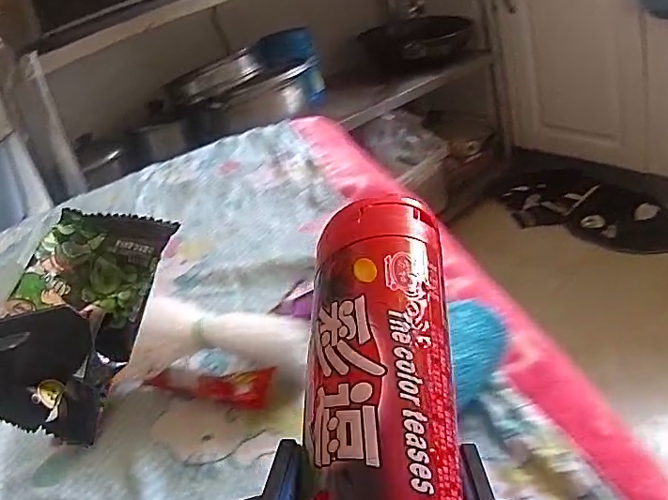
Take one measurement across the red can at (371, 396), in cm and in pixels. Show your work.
Physical span ~ 2.9 cm
Endpoints: (305, 396), (455, 396)
Span in pixels = 455 - 305 = 150 px
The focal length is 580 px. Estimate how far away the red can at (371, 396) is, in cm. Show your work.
Distance from the camera = focal length * physical span / span in pixels = 580 * 2.9 / 150 = 11.2 cm
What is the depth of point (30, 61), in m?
0.69
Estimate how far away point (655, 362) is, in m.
1.02
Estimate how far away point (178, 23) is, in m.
1.19
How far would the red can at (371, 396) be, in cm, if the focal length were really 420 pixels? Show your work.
Distance from the camera = focal length * physical span / span in pixels = 420 * 2.9 / 150 = 8.1 cm
